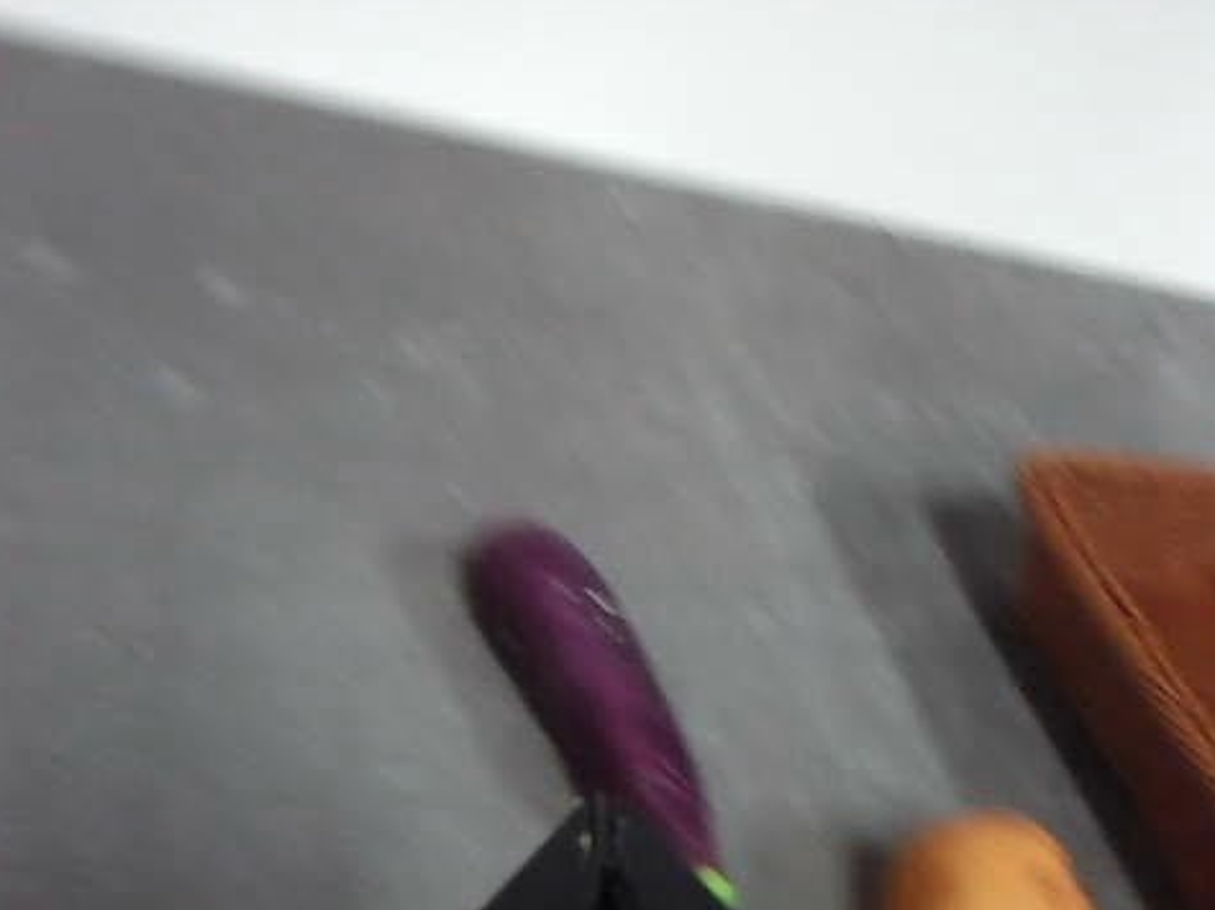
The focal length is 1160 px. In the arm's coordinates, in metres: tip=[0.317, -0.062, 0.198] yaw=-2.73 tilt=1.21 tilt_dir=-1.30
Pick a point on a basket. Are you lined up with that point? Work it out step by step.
Basket: pixel (1200, 736)
Spot straight below the gripper: below the image
Gap right in the image ≈ 0.267 m
Gap up in the image ≈ 0.192 m
Image right, in the arm's axes = (cos(yaw), sin(yaw)) = (cos(-2.73), sin(-2.73)) = (-0.916, -0.400)
Image up, in the arm's axes = (-sin(yaw), cos(yaw)) = (0.400, -0.916)
Move = gap right × image right + gap up × image up = 0.267 × (-0.916, -0.400) + 0.192 × (0.400, -0.916) = (-0.168, -0.283) m
Target = tip + move = (0.317, -0.062) + (-0.168, -0.283) = (0.149, -0.345) m
Distance to move = √((-0.168)² + (-0.283)²) = 0.329 m
Lined up (within 0.02 m)? 0.329 ≥ 0.02, so no
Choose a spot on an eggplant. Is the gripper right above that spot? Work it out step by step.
Eggplant: pixel (588, 690)
Spot straight below the gripper: below the image
Gap right in the image ≈ 0.048 m
Gap up in the image ≈ 0.171 m
Image right, in the arm's axes = (cos(yaw), sin(yaw)) = (cos(-2.73), sin(-2.73)) = (-0.916, -0.400)
Image up, in the arm's axes = (-sin(yaw), cos(yaw)) = (0.400, -0.916)
Move = gap right × image right + gap up × image up = 0.048 × (-0.916, -0.400) + 0.171 × (0.400, -0.916) = (0.024, -0.176) m
Target = tip + move = (0.317, -0.062) + (0.024, -0.176) = (0.341, -0.238) m
Distance to move = √(0.024² + (-0.176)²) = 0.178 m
Lined up (within 0.02 m)? 0.178 ≥ 0.02, so no
